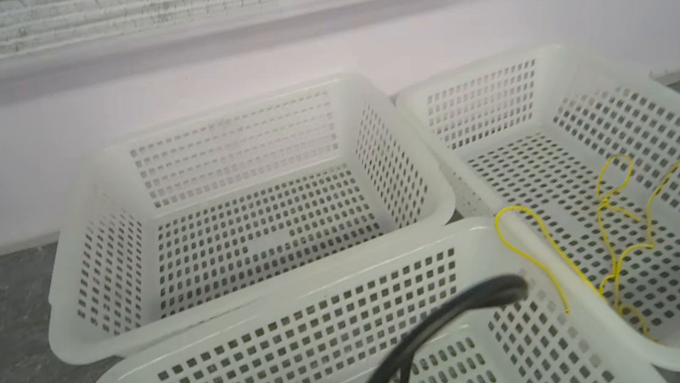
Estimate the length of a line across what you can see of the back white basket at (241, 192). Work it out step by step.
Physical span ≈ 35.8 cm
Edge pixels: (52, 276), (412, 129)
Span in pixels = √((412 − 52)² + (276 − 129)²) = 389 px
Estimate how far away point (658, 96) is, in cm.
44.1
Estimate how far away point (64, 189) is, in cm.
52.4
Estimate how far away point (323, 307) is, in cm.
32.8
